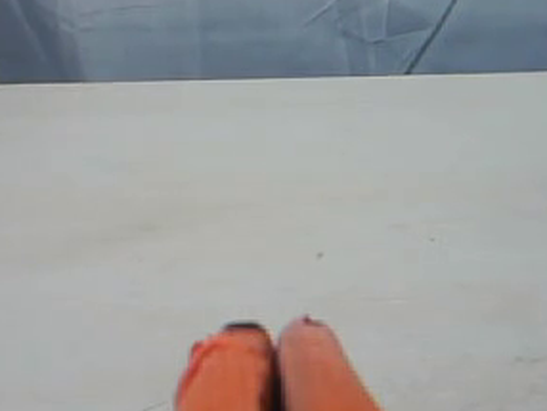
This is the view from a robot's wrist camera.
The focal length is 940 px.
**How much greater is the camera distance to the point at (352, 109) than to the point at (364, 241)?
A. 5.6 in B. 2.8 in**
A.

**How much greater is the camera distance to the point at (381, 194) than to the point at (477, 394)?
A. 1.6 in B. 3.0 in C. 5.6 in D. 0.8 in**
C.

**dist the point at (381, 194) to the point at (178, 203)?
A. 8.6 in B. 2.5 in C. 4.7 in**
C.

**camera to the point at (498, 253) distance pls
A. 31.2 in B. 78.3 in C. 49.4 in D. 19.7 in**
D.

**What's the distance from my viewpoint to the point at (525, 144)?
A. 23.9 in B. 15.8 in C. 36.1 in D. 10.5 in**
A.

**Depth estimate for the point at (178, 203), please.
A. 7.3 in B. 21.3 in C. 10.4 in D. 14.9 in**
B.

